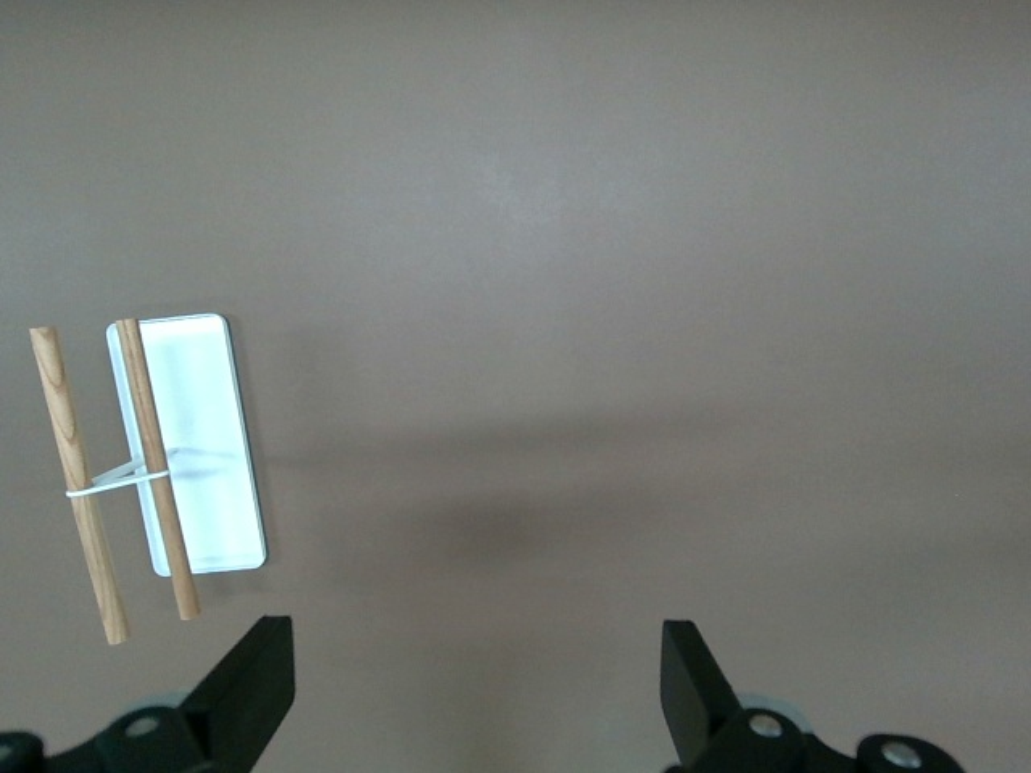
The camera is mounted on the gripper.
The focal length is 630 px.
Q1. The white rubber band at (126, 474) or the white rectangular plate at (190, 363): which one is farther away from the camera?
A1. the white rectangular plate

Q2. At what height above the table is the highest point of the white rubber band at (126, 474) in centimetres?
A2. roughly 12 centimeters

